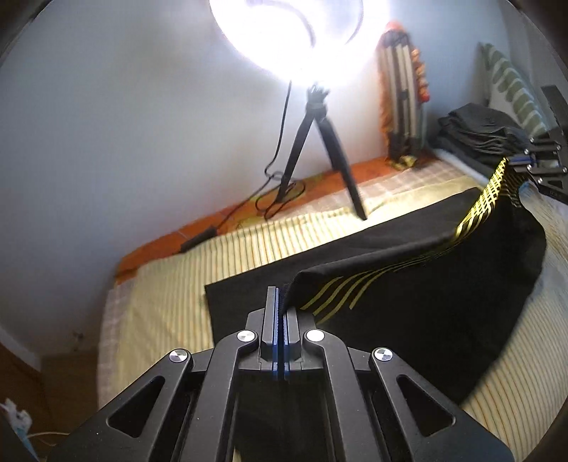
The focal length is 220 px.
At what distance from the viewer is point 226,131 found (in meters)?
0.310

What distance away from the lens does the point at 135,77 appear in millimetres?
198

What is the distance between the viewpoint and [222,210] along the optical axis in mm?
395

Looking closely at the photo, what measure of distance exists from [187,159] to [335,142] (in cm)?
23.0

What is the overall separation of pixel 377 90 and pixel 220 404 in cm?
49.0

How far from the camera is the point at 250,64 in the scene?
0.250m

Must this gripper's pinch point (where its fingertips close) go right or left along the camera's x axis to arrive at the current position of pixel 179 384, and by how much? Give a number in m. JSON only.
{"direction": "left", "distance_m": 0.031}

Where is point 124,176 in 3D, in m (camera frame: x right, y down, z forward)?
(-0.260, -0.099, 0.284)

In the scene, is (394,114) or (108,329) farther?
(394,114)

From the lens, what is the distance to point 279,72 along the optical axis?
211 millimetres

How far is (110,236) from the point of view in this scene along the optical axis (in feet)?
1.091

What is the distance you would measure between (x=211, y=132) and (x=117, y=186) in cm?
18.7

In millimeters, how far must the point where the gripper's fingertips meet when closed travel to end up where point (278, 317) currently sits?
36

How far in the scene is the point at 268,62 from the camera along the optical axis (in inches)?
7.67

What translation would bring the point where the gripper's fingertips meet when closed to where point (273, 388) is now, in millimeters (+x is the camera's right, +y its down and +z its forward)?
(-6, 99, 26)

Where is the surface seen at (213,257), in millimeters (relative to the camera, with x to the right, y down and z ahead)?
(-95, 31, 297)

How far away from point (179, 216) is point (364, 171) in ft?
1.215

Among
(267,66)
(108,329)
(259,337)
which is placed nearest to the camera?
(259,337)

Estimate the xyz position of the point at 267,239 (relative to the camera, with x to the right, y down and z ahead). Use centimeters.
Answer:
(-1.8, 0.5, 30.2)

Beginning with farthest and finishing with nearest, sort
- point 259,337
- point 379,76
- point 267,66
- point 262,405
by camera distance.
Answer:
point 379,76 > point 267,66 > point 262,405 > point 259,337

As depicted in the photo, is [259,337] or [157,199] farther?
[157,199]

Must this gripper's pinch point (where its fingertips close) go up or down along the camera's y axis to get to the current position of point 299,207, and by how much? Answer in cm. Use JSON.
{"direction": "up", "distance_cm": 8.0}

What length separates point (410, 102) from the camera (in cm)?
30.5

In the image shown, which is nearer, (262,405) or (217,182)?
(262,405)

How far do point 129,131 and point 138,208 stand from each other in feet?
0.459

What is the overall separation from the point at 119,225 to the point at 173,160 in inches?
6.62

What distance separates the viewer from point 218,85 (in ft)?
0.842
